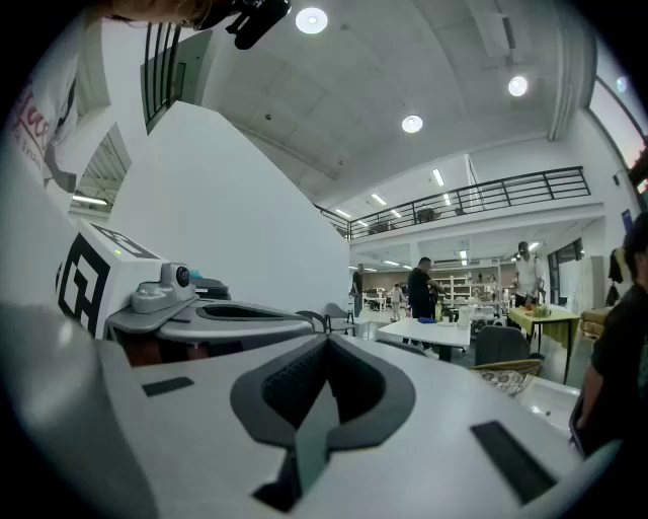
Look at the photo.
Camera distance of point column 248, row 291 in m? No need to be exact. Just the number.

1.8

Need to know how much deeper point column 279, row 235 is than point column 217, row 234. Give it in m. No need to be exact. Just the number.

0.7

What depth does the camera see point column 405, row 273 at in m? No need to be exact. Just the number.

7.0

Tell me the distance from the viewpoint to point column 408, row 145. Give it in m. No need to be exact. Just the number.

3.9

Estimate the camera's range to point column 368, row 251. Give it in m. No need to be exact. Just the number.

5.4

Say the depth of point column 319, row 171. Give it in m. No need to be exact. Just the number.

5.9

